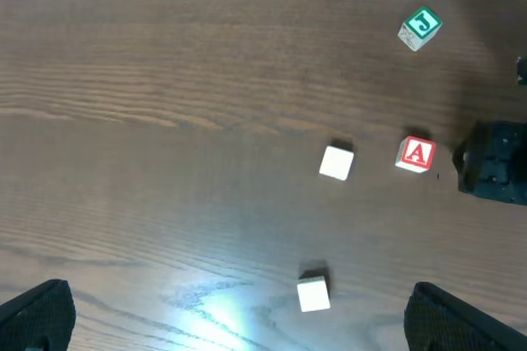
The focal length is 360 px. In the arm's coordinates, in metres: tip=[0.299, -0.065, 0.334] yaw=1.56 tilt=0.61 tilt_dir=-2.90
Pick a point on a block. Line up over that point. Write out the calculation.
Block: at (423, 24)
Going straight down, the gripper lands at: (284, 238)
Error right in the image ≈ 0.157 m
Error up in the image ≈ 0.237 m
Image right, in the arm's axes = (cos(yaw), sin(yaw)) = (cos(1.56), sin(1.56)) = (0.011, 1.000)
Image up, in the arm's axes = (-sin(yaw), cos(yaw)) = (-1.000, 0.011)
Move = error right × image right + error up × image up = 0.157 × (0.011, 1.000) + 0.237 × (-1.000, 0.011) = (-0.235, 0.160) m
New position = tip + move = (0.299, -0.065) + (-0.235, 0.160) = (0.064, 0.095) m
Length of the move = √((-0.235)² + 0.160²) = 0.284 m
Lined up already (within 0.02 m)? 0.284 ≥ 0.02, so no
